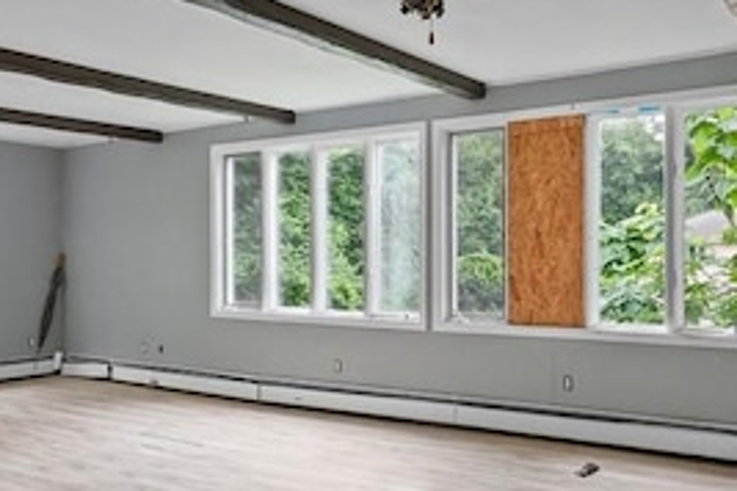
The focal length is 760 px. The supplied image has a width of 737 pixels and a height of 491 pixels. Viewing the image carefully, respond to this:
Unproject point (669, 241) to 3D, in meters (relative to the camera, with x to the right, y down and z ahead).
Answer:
(2.04, -0.02, 4.96)

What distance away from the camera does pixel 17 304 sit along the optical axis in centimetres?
872

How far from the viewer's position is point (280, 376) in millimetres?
7072

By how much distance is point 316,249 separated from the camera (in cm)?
700

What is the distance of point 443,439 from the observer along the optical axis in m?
5.47

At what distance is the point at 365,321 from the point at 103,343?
3630mm

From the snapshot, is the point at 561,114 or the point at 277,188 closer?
the point at 561,114

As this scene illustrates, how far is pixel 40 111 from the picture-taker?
23.3ft

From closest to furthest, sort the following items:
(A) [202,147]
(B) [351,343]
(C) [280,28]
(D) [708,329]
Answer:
1. (C) [280,28]
2. (D) [708,329]
3. (B) [351,343]
4. (A) [202,147]

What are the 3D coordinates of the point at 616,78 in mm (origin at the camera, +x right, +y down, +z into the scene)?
(1761, -1166, 5220)

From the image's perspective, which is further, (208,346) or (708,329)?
(208,346)

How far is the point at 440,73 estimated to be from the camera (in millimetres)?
5311

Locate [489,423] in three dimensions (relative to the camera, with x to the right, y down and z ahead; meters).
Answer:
(0.95, 1.37, 5.70)

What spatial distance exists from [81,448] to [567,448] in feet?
11.1

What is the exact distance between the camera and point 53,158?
358 inches

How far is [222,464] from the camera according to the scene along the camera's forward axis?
4954 mm

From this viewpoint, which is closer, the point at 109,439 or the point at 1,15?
the point at 1,15

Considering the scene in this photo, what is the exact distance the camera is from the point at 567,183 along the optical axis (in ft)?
17.8

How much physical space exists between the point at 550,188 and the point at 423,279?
1.31 m

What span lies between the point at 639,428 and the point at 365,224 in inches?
112

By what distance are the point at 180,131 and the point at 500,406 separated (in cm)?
444

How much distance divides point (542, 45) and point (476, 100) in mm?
1252

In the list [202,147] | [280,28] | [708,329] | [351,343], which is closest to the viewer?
[280,28]
